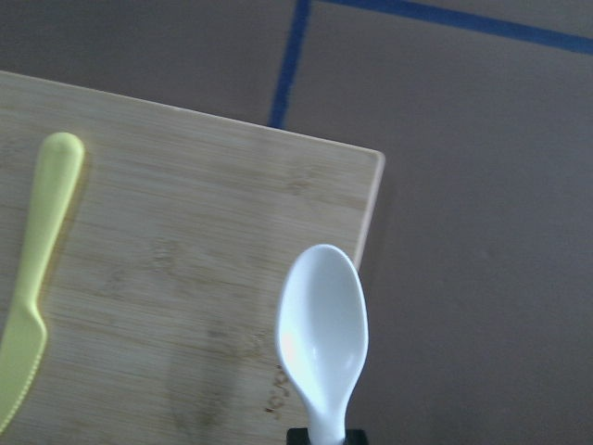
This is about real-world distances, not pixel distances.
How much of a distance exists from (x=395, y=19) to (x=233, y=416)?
262mm

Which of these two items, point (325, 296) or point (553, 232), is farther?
point (553, 232)

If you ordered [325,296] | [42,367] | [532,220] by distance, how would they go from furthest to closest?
1. [532,220]
2. [42,367]
3. [325,296]

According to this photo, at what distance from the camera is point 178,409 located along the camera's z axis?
0.247 metres

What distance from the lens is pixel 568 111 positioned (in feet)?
0.897

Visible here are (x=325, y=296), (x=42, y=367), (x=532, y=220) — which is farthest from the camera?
(x=532, y=220)

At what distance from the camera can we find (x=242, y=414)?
0.811 feet

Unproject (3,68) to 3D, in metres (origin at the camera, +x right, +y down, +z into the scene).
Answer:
(-0.182, -0.097, 0.266)

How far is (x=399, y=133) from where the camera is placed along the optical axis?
26.8 centimetres

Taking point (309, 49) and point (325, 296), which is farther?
point (309, 49)

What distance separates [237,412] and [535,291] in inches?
7.67

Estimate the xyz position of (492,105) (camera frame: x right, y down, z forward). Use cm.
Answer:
(12.3, -7.6, 27.2)

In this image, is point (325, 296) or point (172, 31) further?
point (172, 31)

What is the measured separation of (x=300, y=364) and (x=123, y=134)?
183 mm

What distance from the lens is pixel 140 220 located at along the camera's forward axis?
25.3 cm

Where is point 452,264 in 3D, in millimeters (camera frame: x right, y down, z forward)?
(96, 24, 266)

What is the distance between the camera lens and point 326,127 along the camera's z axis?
26.5cm

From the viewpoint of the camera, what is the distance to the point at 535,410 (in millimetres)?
265

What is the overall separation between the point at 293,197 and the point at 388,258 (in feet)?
0.226

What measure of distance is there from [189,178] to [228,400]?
131mm

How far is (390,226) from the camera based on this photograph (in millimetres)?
263

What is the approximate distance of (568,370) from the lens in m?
0.266

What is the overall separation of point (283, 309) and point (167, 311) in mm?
119
